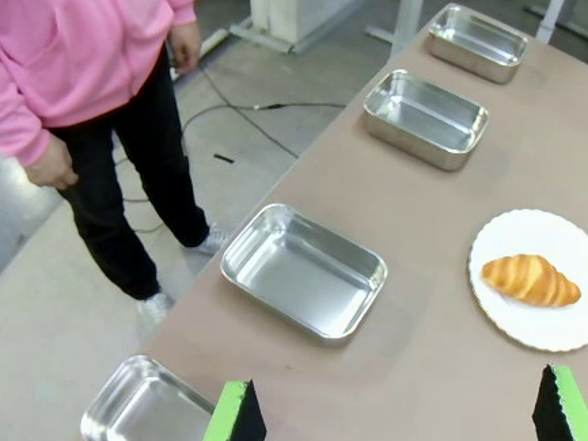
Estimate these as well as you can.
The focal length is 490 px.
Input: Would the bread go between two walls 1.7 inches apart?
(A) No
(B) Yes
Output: (A) No
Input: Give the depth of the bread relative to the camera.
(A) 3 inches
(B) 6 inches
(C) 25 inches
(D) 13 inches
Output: (C) 25 inches
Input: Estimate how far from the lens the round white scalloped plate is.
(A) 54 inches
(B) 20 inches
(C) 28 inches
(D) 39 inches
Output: (C) 28 inches
